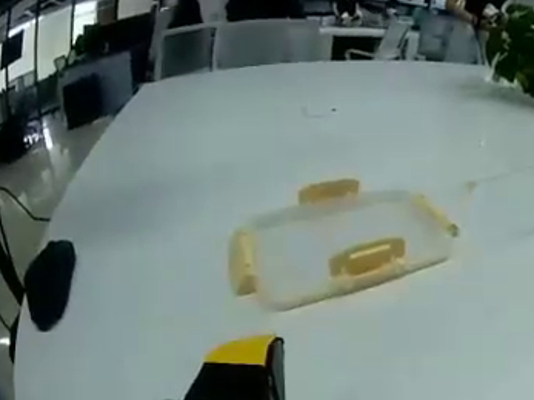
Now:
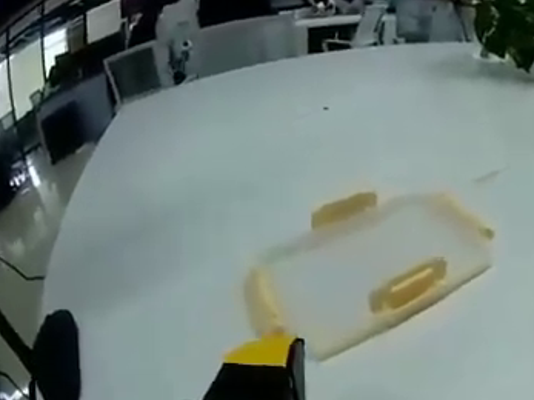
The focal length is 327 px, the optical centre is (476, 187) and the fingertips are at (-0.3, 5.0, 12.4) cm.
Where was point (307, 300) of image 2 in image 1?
[280, 259]
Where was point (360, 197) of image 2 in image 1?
[344, 183]
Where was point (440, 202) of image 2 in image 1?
[415, 198]
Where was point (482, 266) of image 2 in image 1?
[442, 257]
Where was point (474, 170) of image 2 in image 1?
[460, 177]
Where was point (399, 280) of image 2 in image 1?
[358, 250]
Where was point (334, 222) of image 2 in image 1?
[318, 201]
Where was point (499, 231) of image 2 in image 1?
[464, 230]
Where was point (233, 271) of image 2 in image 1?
[221, 229]
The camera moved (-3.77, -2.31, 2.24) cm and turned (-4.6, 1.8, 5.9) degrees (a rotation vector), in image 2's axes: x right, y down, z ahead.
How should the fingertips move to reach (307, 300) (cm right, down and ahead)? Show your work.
In image 1: (280, 259)
Lens distortion: large, but it mostly cancels out here
With the camera's turn undone = (280, 259) rotated by (4.6, -1.8, -5.9) degrees = (276, 253)
Parallax in y = 253 - 300 = -47 px
Pixels from centre = 253 - 187 = 66 px
Depth = (focal length * move down - pixels from centre * move ahead) / parallax = (327 * (-2.31) - 66 * 2.24) / (-47) = (-755.37 - 147.84) / (-47) = -903.21 / (-47) = 19.2 cm
Right of the camera: about -11.5 cm
Down from the camera: about 7.7 cm
Offset = (right, down, depth) - fingertips = (-11.5, 7.7, 19.2) - (-0.3, 5.0, 12.4) = (-11.2, 2.7, 6.8) cm
Between the fingers? no
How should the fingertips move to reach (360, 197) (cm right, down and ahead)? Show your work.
In image 1: (344, 183)
Lens distortion: too large to triangulate
Estimated depth: about 26.0 cm
Right of the camera: about -9.6 cm
Down from the camera: about 0.8 cm
Offset = (right, down, depth) - fingertips = (-9.6, 0.8, 26.0) - (-0.3, 5.0, 12.4) = (-9.3, -4.2, 13.6) cm
Between the fingers? no
